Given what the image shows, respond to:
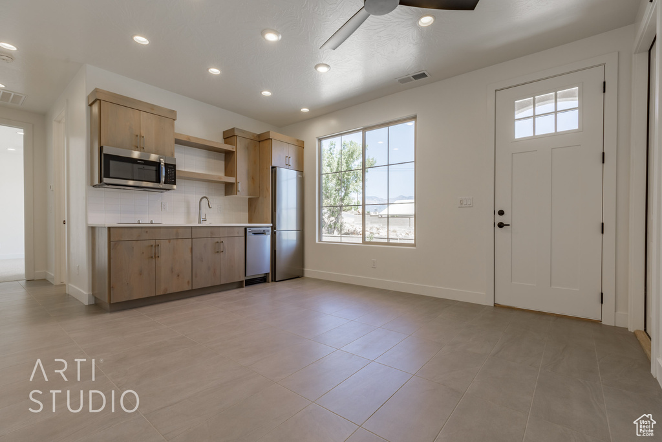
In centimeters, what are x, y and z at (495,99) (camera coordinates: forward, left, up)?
(342, -186, 137)

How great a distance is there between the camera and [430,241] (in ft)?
12.7

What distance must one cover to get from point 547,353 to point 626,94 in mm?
2411

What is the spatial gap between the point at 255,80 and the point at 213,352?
125 inches

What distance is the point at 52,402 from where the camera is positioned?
5.04 feet

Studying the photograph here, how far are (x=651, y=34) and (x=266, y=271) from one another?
4759 mm

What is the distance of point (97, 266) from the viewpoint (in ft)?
11.0

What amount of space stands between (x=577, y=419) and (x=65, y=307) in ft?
14.6

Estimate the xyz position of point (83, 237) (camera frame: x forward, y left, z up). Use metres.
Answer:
(3.51, 2.87, -0.19)

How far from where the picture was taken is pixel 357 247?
15.1ft

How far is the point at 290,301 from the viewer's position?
3.57 meters

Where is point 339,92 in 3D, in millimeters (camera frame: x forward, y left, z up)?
(4184, -112, 1780)

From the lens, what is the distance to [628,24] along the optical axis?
269 centimetres

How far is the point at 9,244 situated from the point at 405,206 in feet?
33.9

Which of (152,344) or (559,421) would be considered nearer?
(559,421)

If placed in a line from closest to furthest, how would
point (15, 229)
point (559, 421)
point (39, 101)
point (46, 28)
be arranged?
1. point (559, 421)
2. point (46, 28)
3. point (39, 101)
4. point (15, 229)

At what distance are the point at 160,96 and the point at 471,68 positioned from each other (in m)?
3.93

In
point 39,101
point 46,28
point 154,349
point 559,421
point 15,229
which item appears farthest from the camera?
point 15,229

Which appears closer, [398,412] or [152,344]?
[398,412]

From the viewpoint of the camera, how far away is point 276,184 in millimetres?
4812

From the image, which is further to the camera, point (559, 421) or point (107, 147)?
point (107, 147)

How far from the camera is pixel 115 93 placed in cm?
341

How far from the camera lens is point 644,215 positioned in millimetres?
2545
